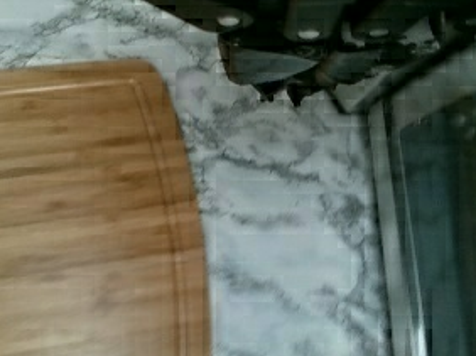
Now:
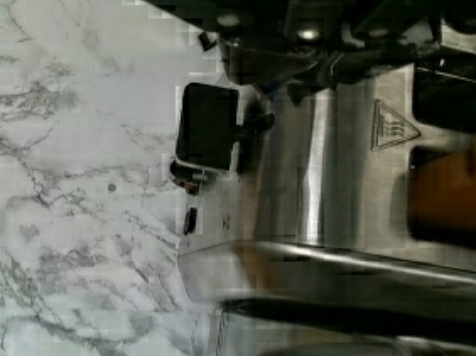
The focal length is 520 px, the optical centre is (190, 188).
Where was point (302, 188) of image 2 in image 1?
out of view
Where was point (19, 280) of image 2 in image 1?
[202, 131]
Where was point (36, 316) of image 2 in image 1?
[222, 155]
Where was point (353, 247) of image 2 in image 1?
out of view
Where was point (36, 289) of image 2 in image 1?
[217, 135]
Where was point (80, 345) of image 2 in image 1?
[261, 171]
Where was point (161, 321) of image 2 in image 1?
[319, 142]
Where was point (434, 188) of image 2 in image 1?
out of view
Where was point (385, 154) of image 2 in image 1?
out of view
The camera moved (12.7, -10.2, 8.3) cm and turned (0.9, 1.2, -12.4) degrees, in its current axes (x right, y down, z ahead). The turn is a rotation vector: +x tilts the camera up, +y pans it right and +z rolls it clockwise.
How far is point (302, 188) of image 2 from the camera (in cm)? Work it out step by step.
Match in image 1: out of view, so can't triangulate
Depth ~ 21.4 cm
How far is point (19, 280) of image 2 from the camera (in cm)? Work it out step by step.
Match in image 1: (202, 131)
Lens distortion: small
Corrected for the turn = (202, 131) rotated by (-0.9, -1.2, 12.4) degrees = (202, 142)
Shift in x = 202 - 19 = 183 px
Pixels from centre = 202 - 190 = 12 px
Depth = (focal length * move right - pixels from centre * move ahead) / shift = (520 * 12.7 - 12 * 8.3) / 183 = (6604 - 99.6) / 183 = 6504.4 / 183 = 35.5 cm
